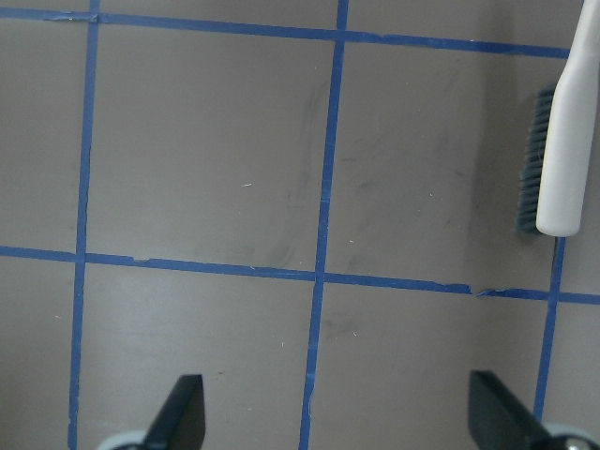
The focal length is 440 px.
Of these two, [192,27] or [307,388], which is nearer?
[192,27]

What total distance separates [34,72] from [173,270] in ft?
0.79

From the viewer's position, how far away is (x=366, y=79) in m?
0.42

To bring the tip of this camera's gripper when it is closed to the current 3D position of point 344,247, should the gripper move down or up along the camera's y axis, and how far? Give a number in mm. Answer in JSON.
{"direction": "up", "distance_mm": 37}

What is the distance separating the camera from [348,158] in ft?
1.41

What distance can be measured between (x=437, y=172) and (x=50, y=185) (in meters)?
0.39

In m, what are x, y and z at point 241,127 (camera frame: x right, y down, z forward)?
(-0.059, -0.098, 0.430)

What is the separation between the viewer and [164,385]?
45.4cm

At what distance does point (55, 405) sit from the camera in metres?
0.46

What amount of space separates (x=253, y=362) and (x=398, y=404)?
15.6 cm

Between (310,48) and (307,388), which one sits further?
(307,388)

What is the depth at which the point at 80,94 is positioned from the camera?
430 millimetres

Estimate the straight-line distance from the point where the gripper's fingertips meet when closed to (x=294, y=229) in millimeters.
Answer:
283

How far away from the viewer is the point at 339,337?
1.461ft

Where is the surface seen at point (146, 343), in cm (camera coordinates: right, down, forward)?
(-16.0, 12.1, 45.1)

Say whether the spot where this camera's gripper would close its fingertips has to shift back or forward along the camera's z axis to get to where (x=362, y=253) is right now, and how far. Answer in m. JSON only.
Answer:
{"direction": "forward", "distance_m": 0.277}

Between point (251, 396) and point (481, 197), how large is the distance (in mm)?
309

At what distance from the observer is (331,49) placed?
1.384 ft

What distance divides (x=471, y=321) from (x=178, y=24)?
41.3 centimetres

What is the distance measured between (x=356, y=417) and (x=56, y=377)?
0.32 metres

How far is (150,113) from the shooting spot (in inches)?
16.95

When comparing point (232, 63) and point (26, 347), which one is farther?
point (26, 347)

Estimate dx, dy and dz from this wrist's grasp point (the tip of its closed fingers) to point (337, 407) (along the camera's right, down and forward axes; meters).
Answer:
(0.025, 0.130, 0.291)

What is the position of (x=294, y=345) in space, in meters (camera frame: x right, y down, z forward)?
(-0.007, 0.122, 0.447)

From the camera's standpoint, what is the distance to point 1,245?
1.461 ft
